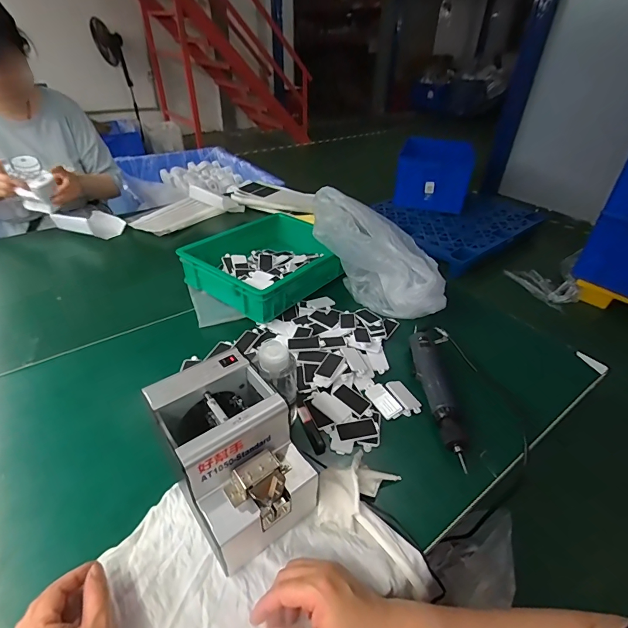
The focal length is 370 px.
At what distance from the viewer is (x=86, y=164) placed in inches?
45.47

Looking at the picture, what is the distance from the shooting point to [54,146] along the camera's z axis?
1.082 metres

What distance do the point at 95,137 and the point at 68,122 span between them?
0.250 feet

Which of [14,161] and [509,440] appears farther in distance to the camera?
[14,161]

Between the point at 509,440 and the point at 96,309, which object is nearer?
the point at 509,440

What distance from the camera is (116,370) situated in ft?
2.103

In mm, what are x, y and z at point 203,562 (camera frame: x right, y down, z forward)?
(-123, 277, 413)

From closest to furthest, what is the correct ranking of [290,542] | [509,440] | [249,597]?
1. [249,597]
2. [290,542]
3. [509,440]

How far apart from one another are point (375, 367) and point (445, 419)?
0.155 meters

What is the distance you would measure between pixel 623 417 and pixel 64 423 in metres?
1.581

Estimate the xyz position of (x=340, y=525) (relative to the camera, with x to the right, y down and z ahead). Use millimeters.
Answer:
(31, 250, 438)

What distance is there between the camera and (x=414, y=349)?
658mm

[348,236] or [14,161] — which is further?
[14,161]

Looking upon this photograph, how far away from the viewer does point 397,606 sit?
14.10 inches

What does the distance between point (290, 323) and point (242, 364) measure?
280 millimetres

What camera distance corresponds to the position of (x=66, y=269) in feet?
3.265

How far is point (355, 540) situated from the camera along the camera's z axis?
1.419 ft

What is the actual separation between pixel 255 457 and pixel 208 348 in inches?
12.63

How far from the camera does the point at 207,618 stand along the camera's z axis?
37.5cm

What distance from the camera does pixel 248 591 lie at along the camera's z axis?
0.393 metres

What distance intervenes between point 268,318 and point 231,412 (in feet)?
0.904

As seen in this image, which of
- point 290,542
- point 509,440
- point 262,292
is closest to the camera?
point 290,542

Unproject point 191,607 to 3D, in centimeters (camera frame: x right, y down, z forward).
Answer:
(-12.7, 30.3, 38.2)
